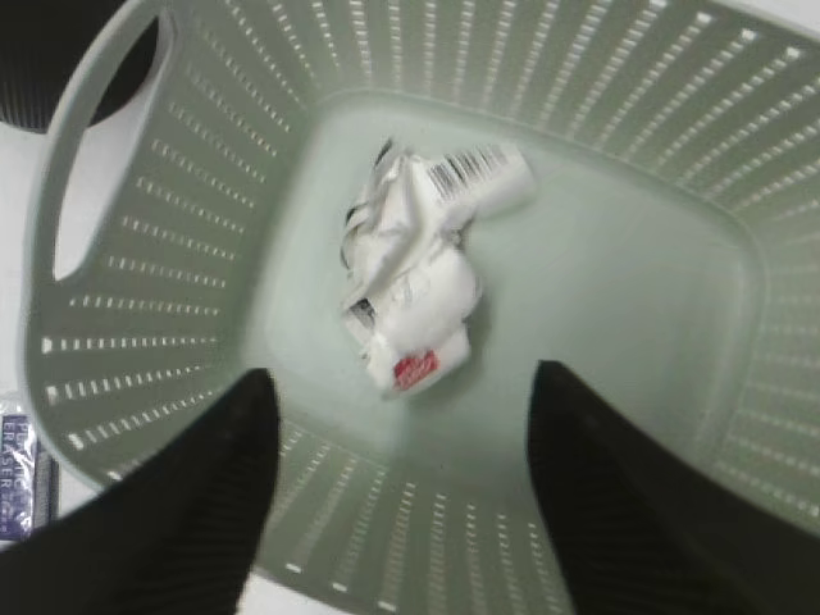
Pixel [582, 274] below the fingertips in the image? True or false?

False.

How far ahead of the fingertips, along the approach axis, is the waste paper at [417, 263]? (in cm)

9.8 cm.

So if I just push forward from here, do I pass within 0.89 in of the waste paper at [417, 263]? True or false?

True.

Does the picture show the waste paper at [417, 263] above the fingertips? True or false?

True.

